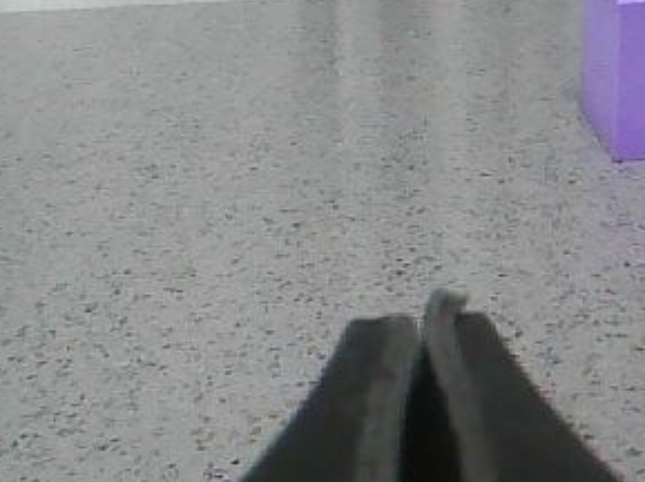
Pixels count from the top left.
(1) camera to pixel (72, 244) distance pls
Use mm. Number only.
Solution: 366
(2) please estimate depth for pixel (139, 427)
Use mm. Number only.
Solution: 274
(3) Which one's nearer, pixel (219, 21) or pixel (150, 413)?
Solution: pixel (150, 413)
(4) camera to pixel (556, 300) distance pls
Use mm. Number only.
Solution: 308
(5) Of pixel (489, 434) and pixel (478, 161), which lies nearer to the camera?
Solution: pixel (489, 434)
